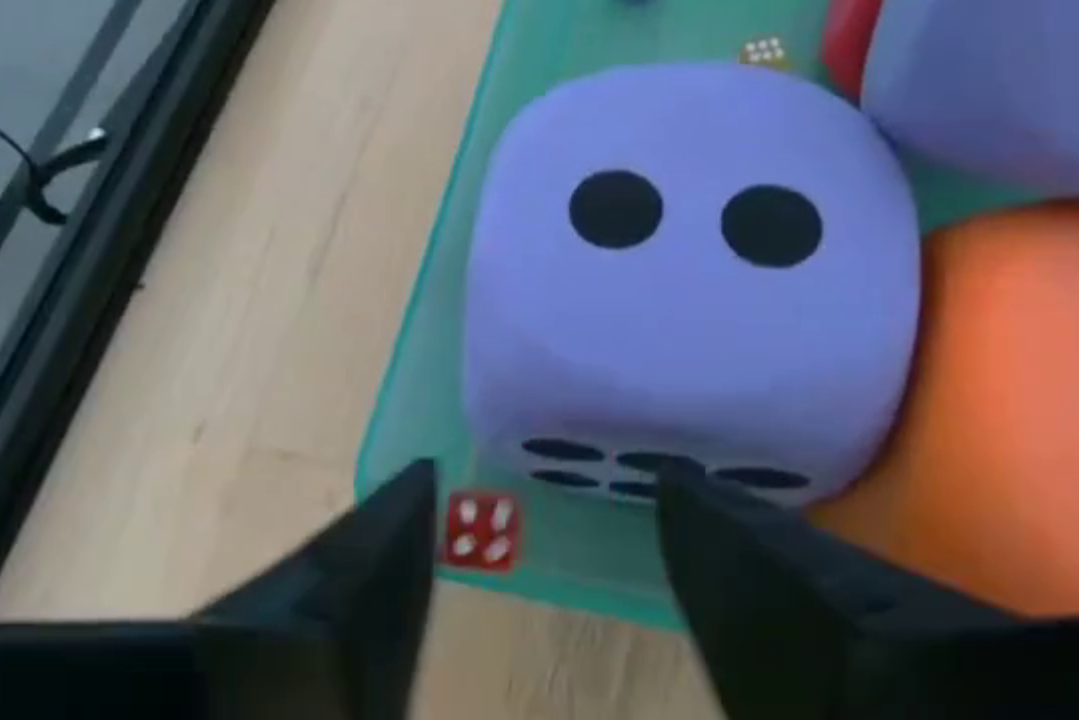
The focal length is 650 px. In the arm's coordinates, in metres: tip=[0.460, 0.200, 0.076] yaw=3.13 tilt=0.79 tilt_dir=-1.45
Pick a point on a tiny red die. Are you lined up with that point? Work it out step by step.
Tiny red die: at (482, 529)
Where the gripper would land if it went straight down: (559, 544)
Offset right in the picture ≈ -0.013 m
Offset up in the picture ≈ -0.005 m (as if seen from straight overhead; perspective puts the point's pixel above the landing spot)
Picture right, in the arm's axes = (cos(yaw), sin(yaw)) = (cos(3.13), sin(3.13)) = (-1.000, 0.012)
Picture up, in the arm's axes = (-sin(yaw), cos(yaw)) = (-0.012, -1.000)
Move = offset right × picture right + offset up × picture up = -0.013 × (-1.000, 0.012) + (-0.005) × (-0.012, -1.000) = (0.013, 0.005) m
Target = tip + move = (0.460, 0.200) + (0.013, 0.005) = (0.473, 0.205) m
Distance to move = √(0.013² + 0.005²) = 0.014 m
Lined up (within 0.02 m)? 0.014 < 0.02, so yes
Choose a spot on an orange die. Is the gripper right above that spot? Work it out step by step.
Orange die: at (1022, 423)
Where the gripper would land if it went straight down: (559, 544)
Offset right in the picture ≈ 0.066 m
Offset up in the picture ≈ 0.001 m
Picture right, in the arm's axes = (cos(yaw), sin(yaw)) = (cos(3.13), sin(3.13)) = (-1.000, 0.012)
Picture up, in the arm's axes = (-sin(yaw), cos(yaw)) = (-0.012, -1.000)
Move = offset right × picture right + offset up × picture up = 0.066 × (-1.000, 0.012) + 0.001 × (-0.012, -1.000) = (-0.066, 0.000) m
Target = tip + move = (0.460, 0.200) + (-0.066, 0.000) = (0.394, 0.200) m
Distance to move = √((-0.066)² + 0.000²) = 0.066 m
Lined up (within 0.02 m)? 0.066 ≥ 0.02, so no
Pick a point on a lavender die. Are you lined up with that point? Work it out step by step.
Lavender die: at (692, 283)
Where the gripper would land if it went straight down: (559, 544)
Offset right in the picture ≈ 0.024 m
Offset up in the picture ≈ 0.023 m
Picture right, in the arm's axes = (cos(yaw), sin(yaw)) = (cos(3.13), sin(3.13)) = (-1.000, 0.012)
Picture up, in the arm's axes = (-sin(yaw), cos(yaw)) = (-0.012, -1.000)
Move = offset right × picture right + offset up × picture up = 0.024 × (-1.000, 0.012) + 0.023 × (-0.012, -1.000) = (-0.024, -0.023) m
Target = tip + move = (0.460, 0.200) + (-0.024, -0.023) = (0.436, 0.177) m
Distance to move = √((-0.024)² + (-0.023)²) = 0.033 m
Lined up (within 0.02 m)? 0.033 ≥ 0.02, so no
